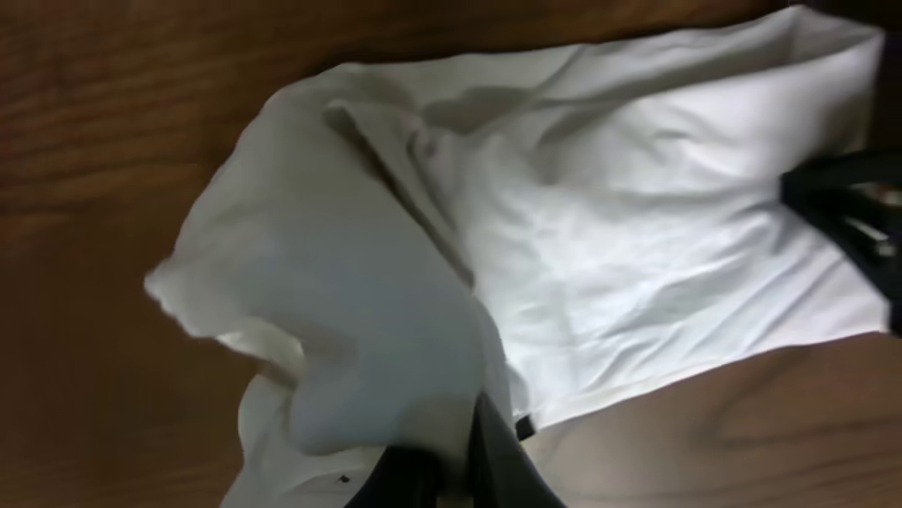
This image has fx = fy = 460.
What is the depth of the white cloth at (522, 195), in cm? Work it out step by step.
True size ≈ 19.7 cm
Edge pixels: (492, 55), (569, 416)
Size in the image = √((569 - 492)² + (416 - 55)²) = 369 px
Distance from the camera = focal length × true size / size in the image = 460 × 19.7 / 369 = 24.6 cm
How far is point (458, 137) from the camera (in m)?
0.233
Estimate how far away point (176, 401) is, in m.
0.264
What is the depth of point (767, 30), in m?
0.228
